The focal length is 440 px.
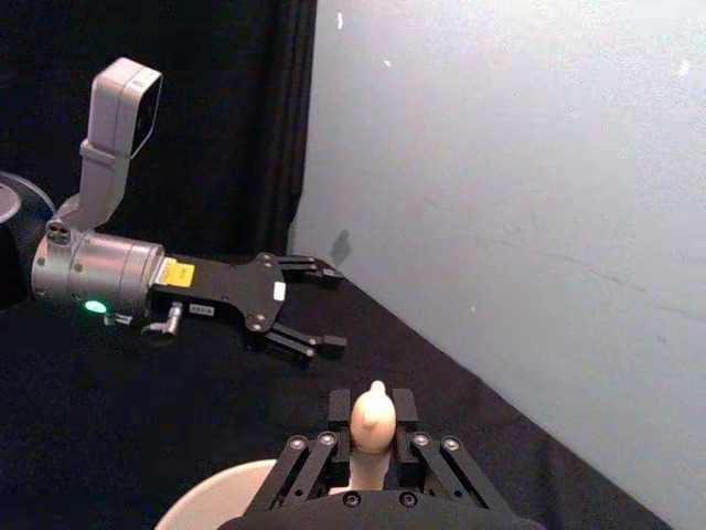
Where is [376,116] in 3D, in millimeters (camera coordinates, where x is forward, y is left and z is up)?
(717, -43, 246)

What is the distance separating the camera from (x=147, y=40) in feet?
2.577

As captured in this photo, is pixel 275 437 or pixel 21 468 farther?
pixel 275 437

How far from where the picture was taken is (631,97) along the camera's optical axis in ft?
1.263

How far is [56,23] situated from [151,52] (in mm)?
145

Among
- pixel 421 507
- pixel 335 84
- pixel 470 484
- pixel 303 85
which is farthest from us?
pixel 303 85

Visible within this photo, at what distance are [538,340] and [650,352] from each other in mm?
110

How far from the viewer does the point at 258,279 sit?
1.137ft

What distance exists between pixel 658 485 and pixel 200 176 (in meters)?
0.876

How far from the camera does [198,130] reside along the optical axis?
878 mm

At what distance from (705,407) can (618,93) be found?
0.913 ft

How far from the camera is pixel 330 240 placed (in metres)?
0.859

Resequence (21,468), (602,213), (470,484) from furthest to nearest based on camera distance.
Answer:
(602,213), (21,468), (470,484)

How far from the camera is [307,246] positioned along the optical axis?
94.8 cm

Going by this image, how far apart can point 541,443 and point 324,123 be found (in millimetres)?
684

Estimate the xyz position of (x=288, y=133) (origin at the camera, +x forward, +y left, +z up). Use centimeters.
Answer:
(91.7, 13.2, 27.9)

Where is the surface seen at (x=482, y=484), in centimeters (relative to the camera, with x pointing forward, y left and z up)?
(11.7, -3.6, -6.0)

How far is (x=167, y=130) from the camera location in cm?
85.0

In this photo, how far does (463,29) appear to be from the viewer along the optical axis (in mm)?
552

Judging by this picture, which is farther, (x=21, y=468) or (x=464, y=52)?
(x=464, y=52)

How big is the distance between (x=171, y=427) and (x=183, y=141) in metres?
0.661

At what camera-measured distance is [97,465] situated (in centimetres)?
31.7

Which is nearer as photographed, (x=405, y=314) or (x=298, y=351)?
(x=298, y=351)
